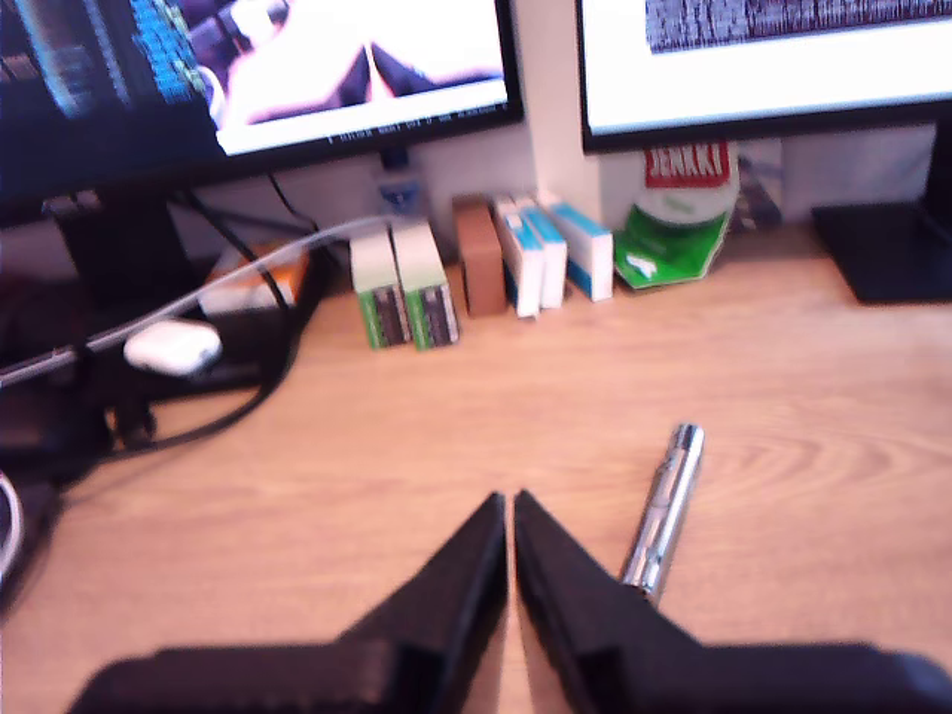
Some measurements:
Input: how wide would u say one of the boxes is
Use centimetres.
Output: 3.1
